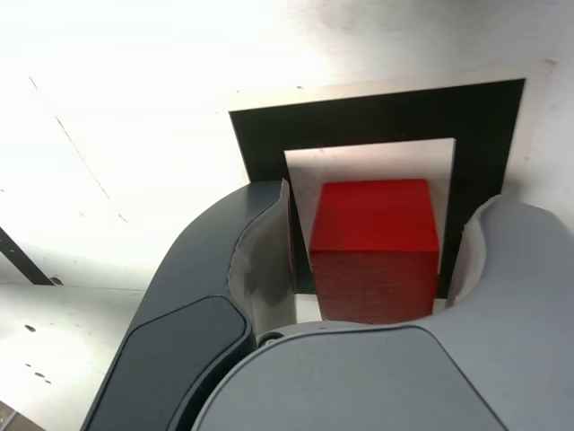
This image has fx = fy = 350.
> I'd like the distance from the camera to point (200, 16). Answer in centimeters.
That's 11.2cm.
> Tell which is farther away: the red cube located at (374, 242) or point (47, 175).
Point (47, 175) lies farther out.
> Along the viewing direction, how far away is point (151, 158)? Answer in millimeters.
It's 154mm away.
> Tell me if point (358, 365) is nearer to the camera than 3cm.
nope
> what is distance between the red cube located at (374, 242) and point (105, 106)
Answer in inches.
Close to 4.7in.
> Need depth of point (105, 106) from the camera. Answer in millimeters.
About 141mm from the camera.
